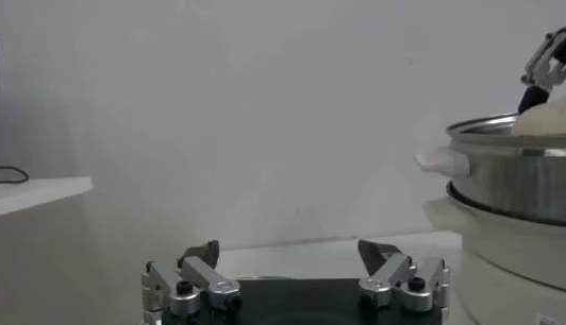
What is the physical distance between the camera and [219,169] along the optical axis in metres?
0.71

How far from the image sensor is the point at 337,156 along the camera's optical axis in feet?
2.25

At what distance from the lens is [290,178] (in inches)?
27.65

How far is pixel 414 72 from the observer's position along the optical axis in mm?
643

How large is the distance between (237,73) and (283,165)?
7.80 inches

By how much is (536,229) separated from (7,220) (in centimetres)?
98.8

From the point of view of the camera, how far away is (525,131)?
14.51 inches

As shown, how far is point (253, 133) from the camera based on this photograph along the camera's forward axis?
2.273 ft

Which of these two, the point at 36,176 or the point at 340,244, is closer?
the point at 340,244

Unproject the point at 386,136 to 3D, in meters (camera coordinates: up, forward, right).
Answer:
(0.049, 0.669, 0.194)

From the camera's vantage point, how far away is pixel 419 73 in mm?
643

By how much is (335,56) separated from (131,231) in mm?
564

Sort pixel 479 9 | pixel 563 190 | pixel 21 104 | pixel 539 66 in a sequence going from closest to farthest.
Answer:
pixel 563 190
pixel 539 66
pixel 479 9
pixel 21 104

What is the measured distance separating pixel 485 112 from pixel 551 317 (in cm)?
43.5

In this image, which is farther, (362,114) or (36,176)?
(36,176)

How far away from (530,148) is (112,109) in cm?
70.4

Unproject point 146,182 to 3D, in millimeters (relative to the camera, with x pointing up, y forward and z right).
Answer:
(-42, 734, -292)

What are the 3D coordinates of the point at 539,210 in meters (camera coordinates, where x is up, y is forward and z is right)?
(-0.039, 0.290, 0.208)

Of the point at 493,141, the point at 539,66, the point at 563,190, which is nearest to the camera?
the point at 563,190

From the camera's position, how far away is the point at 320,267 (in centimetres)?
60.2

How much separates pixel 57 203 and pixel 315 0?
2.281ft

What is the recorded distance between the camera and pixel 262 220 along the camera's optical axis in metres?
0.72
